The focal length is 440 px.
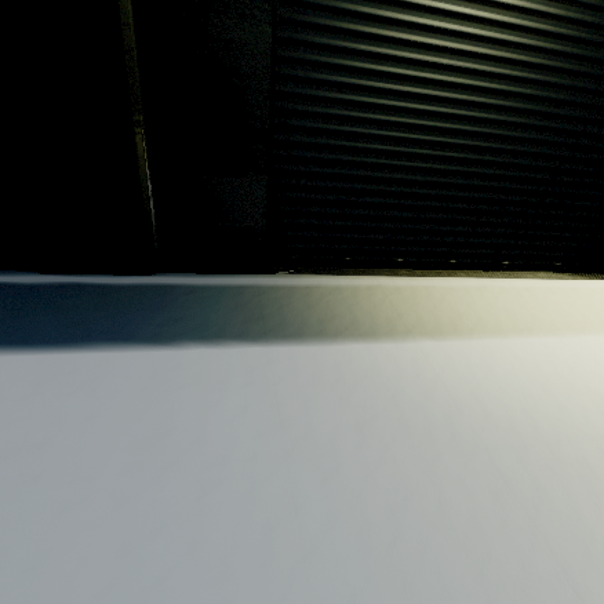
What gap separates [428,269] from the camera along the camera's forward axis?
5.42 metres

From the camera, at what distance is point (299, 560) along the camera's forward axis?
1.97m

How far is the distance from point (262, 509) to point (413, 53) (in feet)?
13.6

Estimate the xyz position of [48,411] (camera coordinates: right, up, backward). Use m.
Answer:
(-1.46, -0.66, -2.74)

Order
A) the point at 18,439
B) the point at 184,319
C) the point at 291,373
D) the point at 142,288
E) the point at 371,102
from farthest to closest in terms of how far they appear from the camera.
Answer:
the point at 371,102 > the point at 142,288 > the point at 184,319 > the point at 291,373 > the point at 18,439

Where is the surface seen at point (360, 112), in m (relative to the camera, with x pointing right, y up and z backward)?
(0.60, 1.83, -4.44)

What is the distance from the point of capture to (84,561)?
195cm

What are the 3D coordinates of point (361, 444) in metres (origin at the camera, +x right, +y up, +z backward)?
(0.38, -0.89, -2.63)

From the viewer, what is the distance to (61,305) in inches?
149

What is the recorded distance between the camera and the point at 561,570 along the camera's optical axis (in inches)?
76.9

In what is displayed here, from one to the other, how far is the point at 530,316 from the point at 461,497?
2612mm

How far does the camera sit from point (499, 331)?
396 cm

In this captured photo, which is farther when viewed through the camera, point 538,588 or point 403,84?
point 403,84

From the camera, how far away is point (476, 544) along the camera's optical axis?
6.78 feet

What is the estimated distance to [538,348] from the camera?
3755 mm

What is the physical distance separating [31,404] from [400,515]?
2.24 meters

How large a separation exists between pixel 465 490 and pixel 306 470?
915 mm

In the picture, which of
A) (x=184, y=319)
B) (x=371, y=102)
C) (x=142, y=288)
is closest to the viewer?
(x=184, y=319)

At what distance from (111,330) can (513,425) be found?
3.04m

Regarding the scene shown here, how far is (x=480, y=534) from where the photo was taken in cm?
212

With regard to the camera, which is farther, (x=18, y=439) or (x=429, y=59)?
(x=429, y=59)

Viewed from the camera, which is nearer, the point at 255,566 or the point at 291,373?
the point at 255,566

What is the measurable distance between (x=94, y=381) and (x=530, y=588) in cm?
278
